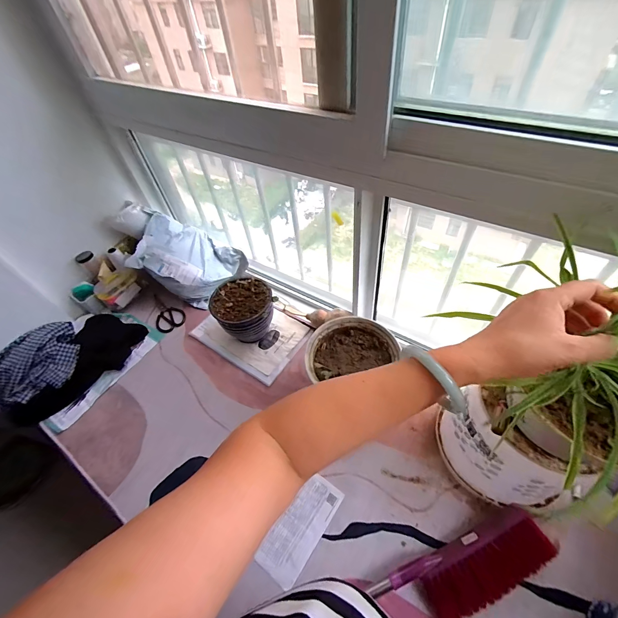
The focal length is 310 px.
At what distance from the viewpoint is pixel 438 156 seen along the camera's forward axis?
528 millimetres

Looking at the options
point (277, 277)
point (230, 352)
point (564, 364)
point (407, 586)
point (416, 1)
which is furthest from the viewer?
point (277, 277)

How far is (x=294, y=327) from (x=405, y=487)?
534mm

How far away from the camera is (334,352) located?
0.770 meters

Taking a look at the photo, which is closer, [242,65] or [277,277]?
[242,65]

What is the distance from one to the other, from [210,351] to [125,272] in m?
0.422

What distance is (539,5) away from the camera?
1.357 ft

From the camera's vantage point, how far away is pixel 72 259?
997 mm

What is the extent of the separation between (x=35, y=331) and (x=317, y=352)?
2.891ft

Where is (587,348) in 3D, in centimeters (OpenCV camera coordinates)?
(22.6, 3.2, 24.9)

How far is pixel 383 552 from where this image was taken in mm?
626

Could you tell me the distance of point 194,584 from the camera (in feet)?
0.627

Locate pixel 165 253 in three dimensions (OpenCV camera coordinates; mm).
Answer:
(-470, -181, 1002)

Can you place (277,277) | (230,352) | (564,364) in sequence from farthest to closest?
1. (277,277)
2. (230,352)
3. (564,364)

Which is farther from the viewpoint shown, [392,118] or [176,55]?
[176,55]

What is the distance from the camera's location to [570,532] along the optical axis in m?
0.622

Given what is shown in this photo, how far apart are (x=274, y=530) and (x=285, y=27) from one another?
41.85 inches

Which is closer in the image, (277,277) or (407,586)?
(407,586)

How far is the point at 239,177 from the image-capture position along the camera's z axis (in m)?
1.008

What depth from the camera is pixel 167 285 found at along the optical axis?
1047 mm

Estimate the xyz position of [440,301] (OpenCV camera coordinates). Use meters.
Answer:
(0.359, -0.021, 0.838)

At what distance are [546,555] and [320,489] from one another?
0.442 metres

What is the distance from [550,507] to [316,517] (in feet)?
1.640
